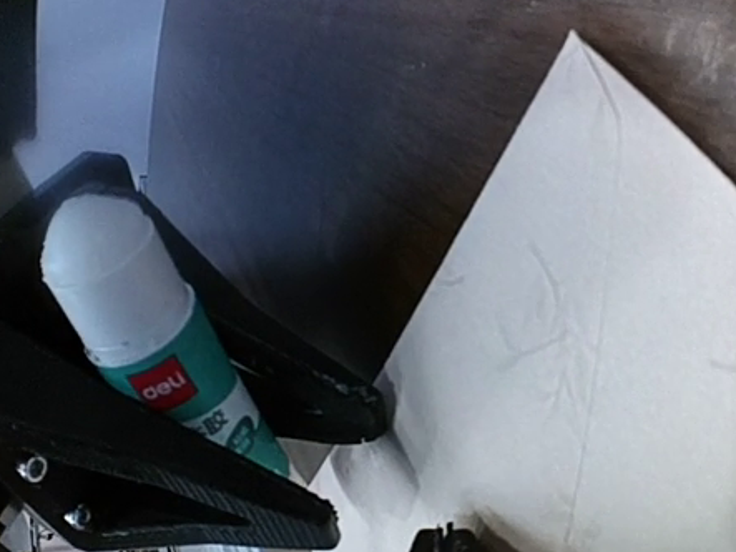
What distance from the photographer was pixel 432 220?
0.10 metres

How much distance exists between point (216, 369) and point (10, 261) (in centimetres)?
5.3

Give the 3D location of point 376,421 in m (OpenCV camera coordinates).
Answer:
(0.001, 0.029, 0.111)

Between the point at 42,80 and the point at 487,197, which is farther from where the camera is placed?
the point at 42,80

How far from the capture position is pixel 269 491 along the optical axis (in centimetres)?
9.2

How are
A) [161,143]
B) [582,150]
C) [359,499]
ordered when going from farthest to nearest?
[161,143] → [359,499] → [582,150]

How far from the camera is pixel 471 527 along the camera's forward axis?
0.09 metres

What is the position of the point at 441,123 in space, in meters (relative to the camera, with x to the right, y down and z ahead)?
(0.012, -0.026, 0.094)

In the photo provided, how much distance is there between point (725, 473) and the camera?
5.0 centimetres

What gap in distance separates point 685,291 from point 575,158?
0.89 inches

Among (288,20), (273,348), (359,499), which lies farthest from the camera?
(288,20)

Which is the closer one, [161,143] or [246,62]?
[246,62]

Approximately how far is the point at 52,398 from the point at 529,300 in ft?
0.27

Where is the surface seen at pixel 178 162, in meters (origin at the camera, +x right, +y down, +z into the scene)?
(-0.128, -0.075, 0.360)

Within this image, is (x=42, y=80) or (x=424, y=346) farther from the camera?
(x=42, y=80)

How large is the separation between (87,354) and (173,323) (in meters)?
0.02

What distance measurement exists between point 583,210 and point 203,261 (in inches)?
3.16

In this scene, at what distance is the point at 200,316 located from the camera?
3.89 inches

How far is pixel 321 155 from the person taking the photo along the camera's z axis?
5.54 inches

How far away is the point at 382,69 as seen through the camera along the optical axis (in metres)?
0.11

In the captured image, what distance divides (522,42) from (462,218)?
3.0 cm

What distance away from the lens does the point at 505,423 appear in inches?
3.27

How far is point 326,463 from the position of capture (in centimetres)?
15.0
